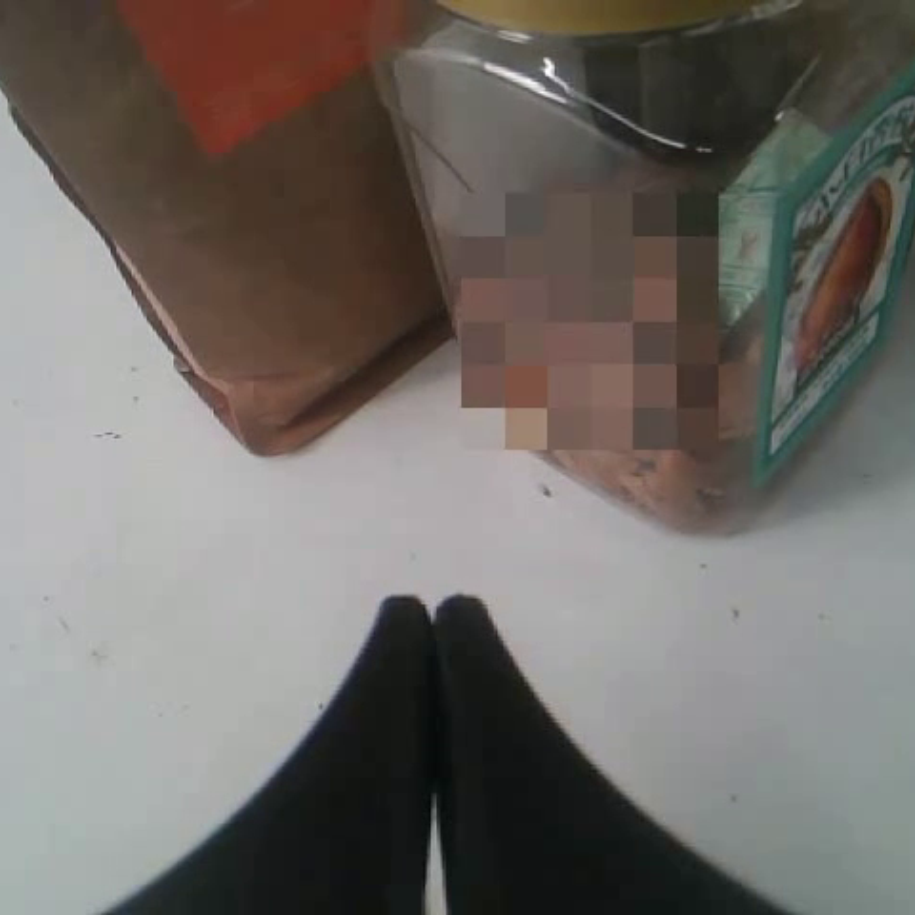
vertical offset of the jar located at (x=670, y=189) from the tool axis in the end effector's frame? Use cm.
It's 5 centimeters up.
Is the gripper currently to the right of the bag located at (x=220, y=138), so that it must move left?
Yes
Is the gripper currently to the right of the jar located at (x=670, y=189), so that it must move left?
No
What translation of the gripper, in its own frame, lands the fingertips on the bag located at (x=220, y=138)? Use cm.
Go 5 centimeters left, 6 centimeters up and 12 centimeters forward.
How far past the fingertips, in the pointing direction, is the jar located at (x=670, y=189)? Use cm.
6 centimeters ahead.
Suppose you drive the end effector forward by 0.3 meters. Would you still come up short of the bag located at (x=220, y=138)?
No
